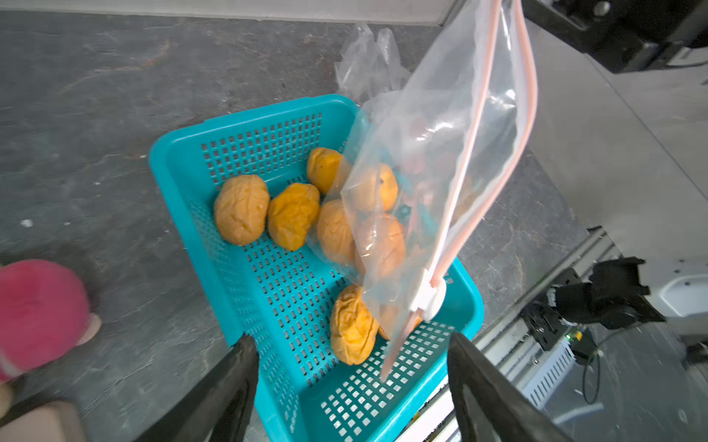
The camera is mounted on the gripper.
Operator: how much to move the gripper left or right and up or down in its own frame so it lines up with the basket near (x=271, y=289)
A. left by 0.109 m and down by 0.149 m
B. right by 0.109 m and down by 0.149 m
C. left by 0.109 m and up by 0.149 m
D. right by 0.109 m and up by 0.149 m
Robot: A
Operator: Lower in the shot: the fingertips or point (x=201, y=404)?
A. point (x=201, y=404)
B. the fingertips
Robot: A
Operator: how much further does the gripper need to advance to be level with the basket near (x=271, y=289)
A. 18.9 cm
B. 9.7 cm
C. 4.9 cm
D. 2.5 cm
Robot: A
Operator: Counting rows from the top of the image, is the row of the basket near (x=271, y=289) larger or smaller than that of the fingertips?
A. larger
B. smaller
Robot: B
